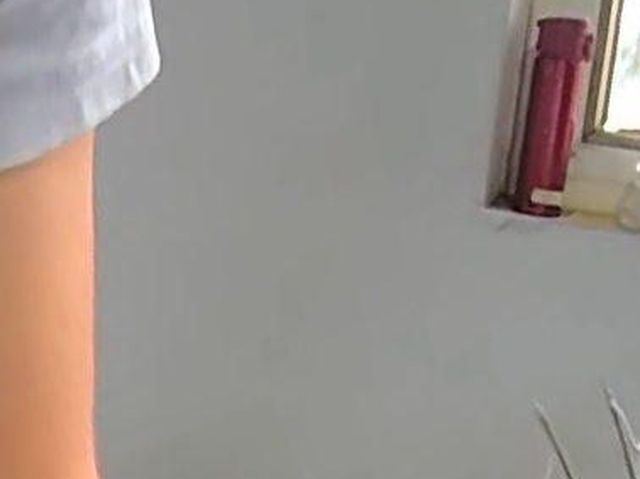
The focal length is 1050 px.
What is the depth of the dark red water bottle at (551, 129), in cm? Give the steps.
Edge pixels: (565, 16), (538, 215)
True size ≈ 21.8 cm
Size in pixels = √((565 - 538)² + (215 - 16)²) = 201 px
Depth = focal length × true size / size in pixels = 1050 × 21.8 / 201 = 113.9 cm
